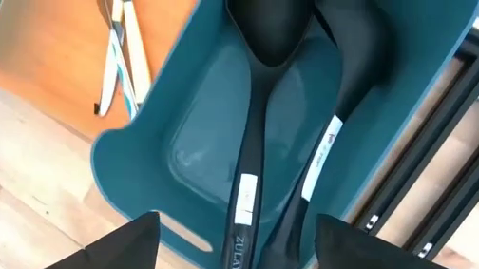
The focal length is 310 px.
If this photo were flipped vertically, would the black ladle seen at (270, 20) appear on the left or right side of the gripper?
Answer: Right
If you slide a sheet of paper down over the printed photo from its top edge, which of the black ladle or the black handle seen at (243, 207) gets hidden first?
Answer: The black ladle
Would a sideways shift to the camera's left take the gripper toward or away from the black ladle?
Answer: Away from
